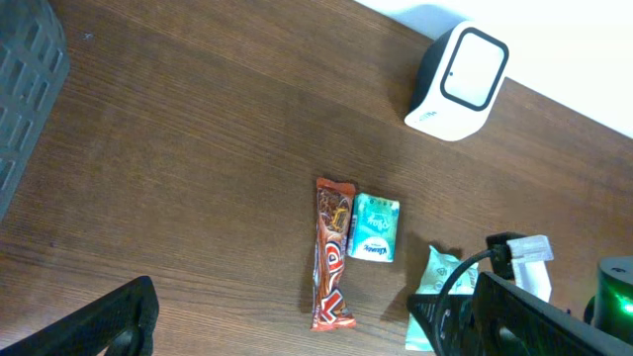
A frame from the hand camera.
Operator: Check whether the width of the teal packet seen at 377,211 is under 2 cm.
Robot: Nope
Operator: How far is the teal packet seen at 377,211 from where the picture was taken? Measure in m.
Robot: Estimated at 0.382 m.
